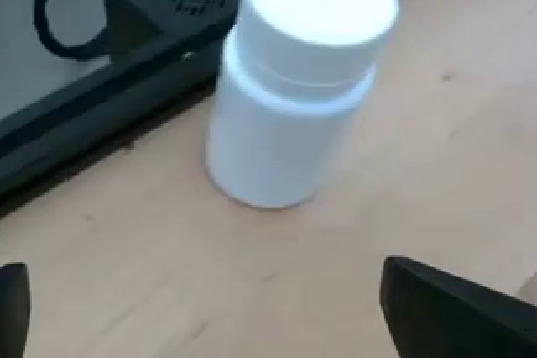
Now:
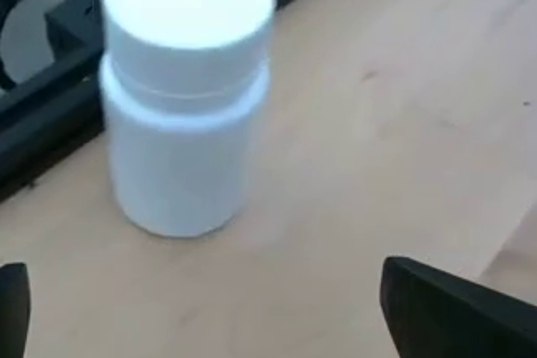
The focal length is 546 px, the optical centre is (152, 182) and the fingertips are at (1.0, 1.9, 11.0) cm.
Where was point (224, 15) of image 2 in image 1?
[351, 18]
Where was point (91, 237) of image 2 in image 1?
[181, 199]
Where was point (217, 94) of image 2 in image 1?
[332, 85]
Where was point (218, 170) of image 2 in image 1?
[312, 153]
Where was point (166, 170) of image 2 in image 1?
[267, 146]
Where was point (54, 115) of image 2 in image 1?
[163, 84]
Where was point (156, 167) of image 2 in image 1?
[259, 142]
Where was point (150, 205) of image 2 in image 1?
[242, 176]
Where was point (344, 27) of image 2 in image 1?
[427, 29]
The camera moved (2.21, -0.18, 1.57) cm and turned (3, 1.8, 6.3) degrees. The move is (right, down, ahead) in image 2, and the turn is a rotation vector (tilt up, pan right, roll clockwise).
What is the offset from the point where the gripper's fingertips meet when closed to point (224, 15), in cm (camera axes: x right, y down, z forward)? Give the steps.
In image 1: (351, 18)
Lens distortion: small
With the camera's turn undone = (351, 18) rotated by (-3, -1.8, -6.3) degrees = (312, 31)
Shift in x = 312 − 224 = 88 px
Pixels from centre = 312 − 152 = 160 px
Depth = (focal length × move right − pixels from centre × move ahead) ÷ shift = (546 × 2.21 − 160 × 1.57) ÷ 88 = (1206.66 − 251.2) ÷ 88 = 955.46 ÷ 88 = 10.9 cm
Right of the camera = (x − centre x) × depth ÷ focal length = (224 − 152) × 10.9 ÷ 546 = 1.4 cm
Down from the camera = (y − centre y) × depth ÷ focal length = (15 − 182) × 10.9 ÷ 546 = -3.3 cm
From the fingertips = (right, down, depth) − fingertips = (1.4, -3.3, 10.9) − (1.0, 1.9, 11.0) = (0.4, -5.2, -0.1) cm
Is that point where the fingertips would close? no
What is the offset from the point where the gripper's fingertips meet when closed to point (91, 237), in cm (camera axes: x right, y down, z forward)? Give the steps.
In image 1: (181, 199)
Lens distortion: small
With the camera's turn undone = (181, 199) rotated by (-3, -1.8, -6.3) degrees = (167, 225)
Shift in x = 167 − 91 = 76 px
Pixels from centre = 167 − 152 = 15 px
Depth = (focal length × move right − pixels from centre × move ahead) ÷ shift = (546 × 2.21 − 15 × 1.57) ÷ 76 = (1206.66 − 23.55) ÷ 76 = 1183.11 ÷ 76 = 15.6 cm
Right of the camera = (x − centre x) × depth ÷ focal length = (91 − 152) × 15.6 ÷ 546 = -1.7 cm
Down from the camera = (y − centre y) × depth ÷ focal length = (237 − 182) × 15.6 ÷ 546 = 1.6 cm
From the fingertips = (right, down, depth) − fingertips = (-1.7, 1.6, 15.6) − (1.0, 1.9, 11.0) = (-2.7, -0.3, 4.6) cm
Is that point where the fingertips would close? no
